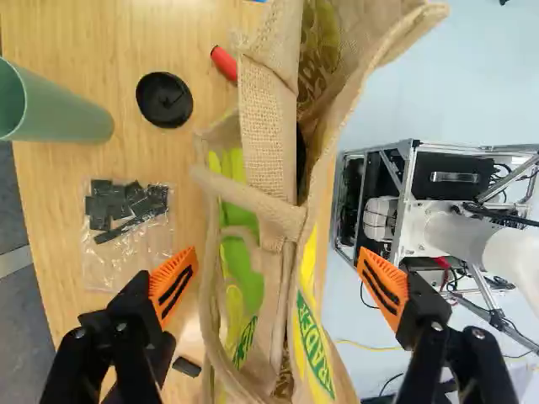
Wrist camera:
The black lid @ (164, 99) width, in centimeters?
Around 9.0 centimeters, I'd say.

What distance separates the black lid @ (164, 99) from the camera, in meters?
Roughly 0.343 meters from the viewpoint.

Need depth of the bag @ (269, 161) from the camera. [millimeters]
The camera is 117 millimeters from the bag @ (269, 161).

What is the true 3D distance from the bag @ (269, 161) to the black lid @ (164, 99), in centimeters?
Roughly 33.4 centimeters.

